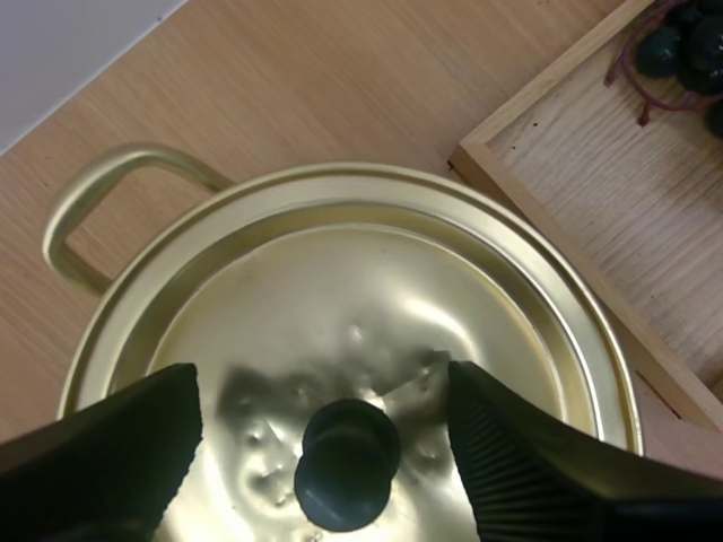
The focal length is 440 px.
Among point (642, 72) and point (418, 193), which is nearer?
point (418, 193)

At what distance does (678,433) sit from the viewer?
0.652 ft

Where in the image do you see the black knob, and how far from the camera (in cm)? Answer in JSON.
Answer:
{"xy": [346, 448], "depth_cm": 10.3}

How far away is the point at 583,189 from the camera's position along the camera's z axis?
199mm

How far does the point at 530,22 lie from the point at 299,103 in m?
0.121

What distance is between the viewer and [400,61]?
21.4 centimetres

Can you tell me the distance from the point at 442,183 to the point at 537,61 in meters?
0.125

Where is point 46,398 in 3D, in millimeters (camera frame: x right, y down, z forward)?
(-151, 60, 204)

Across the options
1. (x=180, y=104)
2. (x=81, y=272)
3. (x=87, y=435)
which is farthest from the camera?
(x=180, y=104)

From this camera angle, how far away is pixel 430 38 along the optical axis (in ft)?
0.706

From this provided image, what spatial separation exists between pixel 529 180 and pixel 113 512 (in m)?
0.190

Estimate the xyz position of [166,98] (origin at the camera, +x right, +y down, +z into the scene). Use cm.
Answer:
(-10.0, -8.4, 21.5)

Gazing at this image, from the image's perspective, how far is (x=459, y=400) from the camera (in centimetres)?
10.8

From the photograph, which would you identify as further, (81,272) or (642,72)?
(642,72)

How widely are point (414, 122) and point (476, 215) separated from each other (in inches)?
3.77

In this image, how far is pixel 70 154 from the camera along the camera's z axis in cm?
21.3

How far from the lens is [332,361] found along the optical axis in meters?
0.131

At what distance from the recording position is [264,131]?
21.3cm
